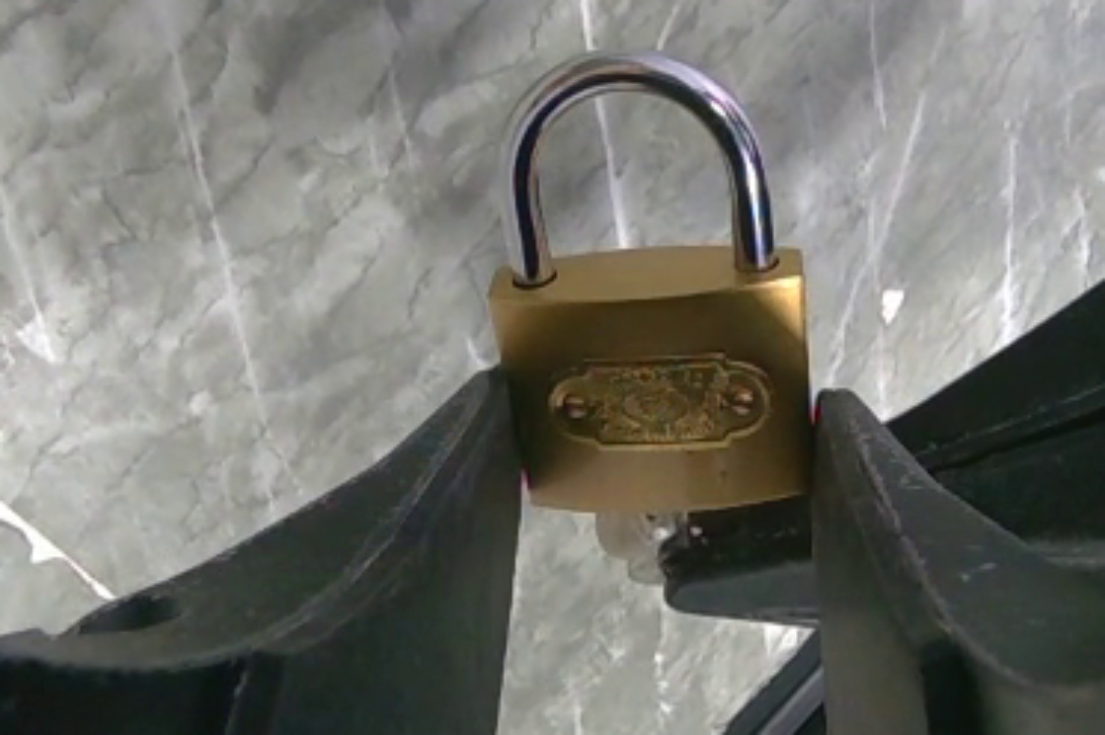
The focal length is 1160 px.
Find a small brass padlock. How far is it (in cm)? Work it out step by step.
Pixel: (656, 368)
Edge pixels: (489, 291), (800, 274)
Span in the image = sqrt((800 - 489)^2 + (291 - 274)^2) = 311 px
Actual span: about 3.6 cm
Distance from the camera = focal length * actual span / span in the image = 1160 * 3.6 / 311 = 13.4 cm
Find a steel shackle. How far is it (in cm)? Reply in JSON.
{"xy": [596, 72], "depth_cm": 12.4}
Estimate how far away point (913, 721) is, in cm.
6.0
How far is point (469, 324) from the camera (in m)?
0.230
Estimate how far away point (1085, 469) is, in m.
0.143
